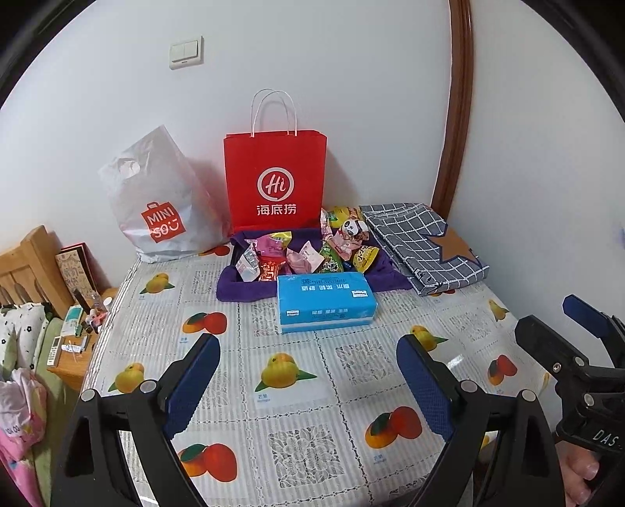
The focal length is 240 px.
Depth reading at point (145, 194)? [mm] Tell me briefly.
The camera depth at point (145, 194) is 403 mm.
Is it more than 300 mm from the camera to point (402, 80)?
Yep
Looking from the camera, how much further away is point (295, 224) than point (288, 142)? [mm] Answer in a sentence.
The distance from the camera to point (295, 224) exceeds that to point (288, 142) by 129 mm.
